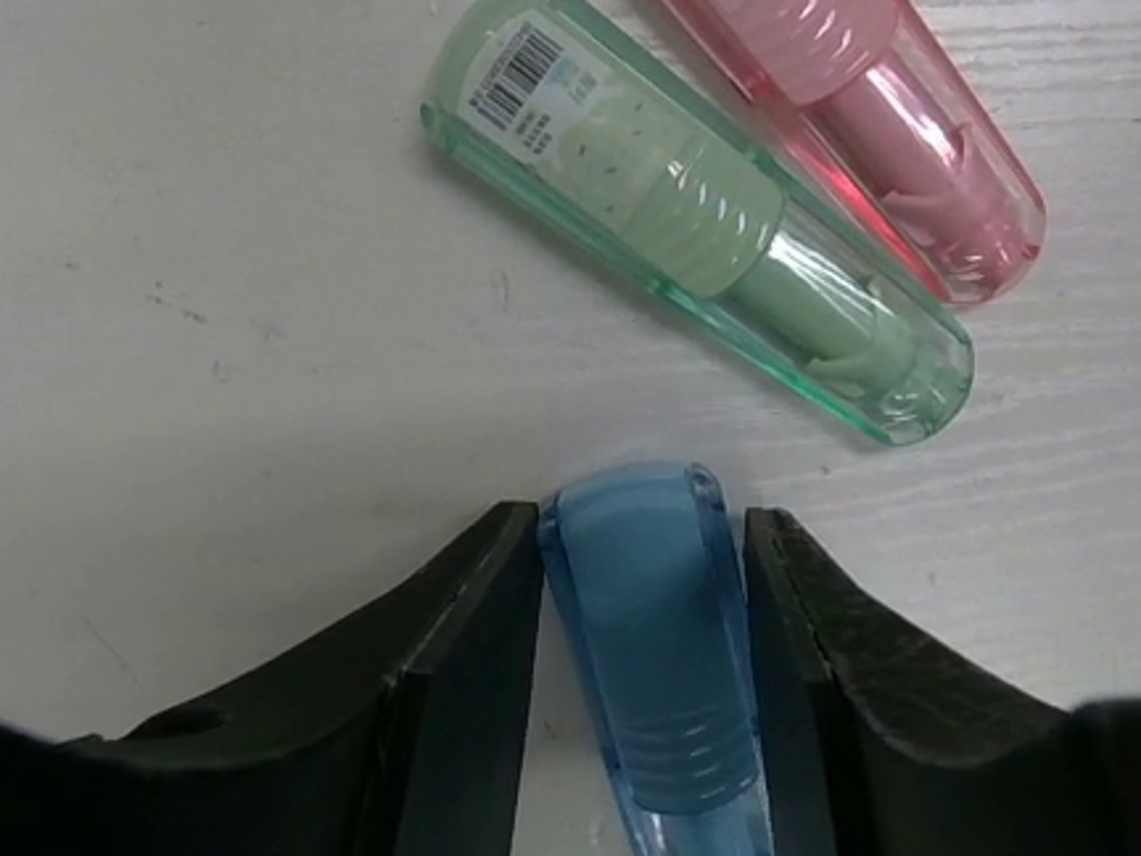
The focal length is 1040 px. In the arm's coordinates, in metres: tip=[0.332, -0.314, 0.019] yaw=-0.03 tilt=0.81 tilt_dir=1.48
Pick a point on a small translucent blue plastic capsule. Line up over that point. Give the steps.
Small translucent blue plastic capsule: at (669, 741)
Where the gripper would land: (640, 526)
Gap right in the image ≈ 0.004 m
Gap up in the image ≈ -0.029 m
Image right, in the arm's axes = (cos(yaw), sin(yaw)) = (cos(-0.03), sin(-0.03)) = (1.000, -0.030)
Image up, in the arm's axes = (-sin(yaw), cos(yaw)) = (0.030, 1.000)
Move = gap right × image right + gap up × image up = 0.004 × (1.000, -0.030) + (-0.029) × (0.030, 1.000) = (0.003, -0.029) m
Goal = tip + move = (0.332, -0.314) + (0.003, -0.029) = (0.335, -0.343) m
Distance to move = √(0.003² + (-0.029)²) = 0.029 m
Lined up before moving (within 0.02 m)? 0.029 ≥ 0.02, so no
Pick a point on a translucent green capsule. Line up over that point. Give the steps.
Translucent green capsule: at (701, 204)
Where the gripper would land: (640, 526)
Gap right in the image ≈ 0.008 m
Gap up in the image ≈ 0.045 m
Image right, in the arm's axes = (cos(yaw), sin(yaw)) = (cos(-0.03), sin(-0.03)) = (1.000, -0.030)
Image up, in the arm's axes = (-sin(yaw), cos(yaw)) = (0.030, 1.000)
Move = gap right × image right + gap up × image up = 0.008 × (1.000, -0.030) + 0.045 × (0.030, 1.000) = (0.009, 0.045) m
Goal = tip + move = (0.332, -0.314) + (0.009, 0.045) = (0.341, -0.269) m
Distance to move = √(0.009² + 0.045²) = 0.046 m
Lined up before moving (within 0.02 m)? 0.046 ≥ 0.02, so no
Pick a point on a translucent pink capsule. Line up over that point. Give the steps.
Translucent pink capsule: at (806, 19)
Where the gripper would land: (640, 526)
Gap right in the image ≈ 0.022 m
Gap up in the image ≈ 0.069 m
Image right, in the arm's axes = (cos(yaw), sin(yaw)) = (cos(-0.03), sin(-0.03)) = (1.000, -0.030)
Image up, in the arm's axes = (-sin(yaw), cos(yaw)) = (0.030, 1.000)
Move = gap right × image right + gap up × image up = 0.022 × (1.000, -0.030) + 0.069 × (0.030, 1.000) = (0.024, 0.068) m
Goal = tip + move = (0.332, -0.314) + (0.024, 0.068) = (0.356, -0.246) m
Distance to move = √(0.024² + 0.068²) = 0.072 m
Lined up before moving (within 0.02 m)? 0.072 ≥ 0.02, so no
